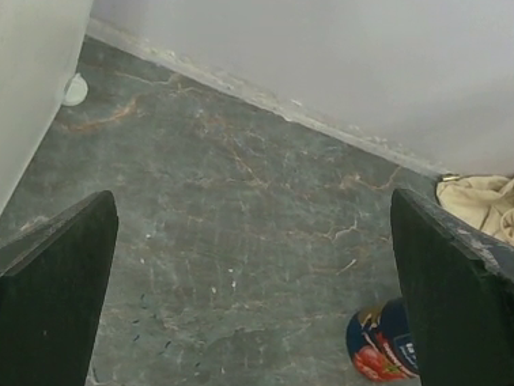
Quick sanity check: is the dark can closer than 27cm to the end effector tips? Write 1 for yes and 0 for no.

0

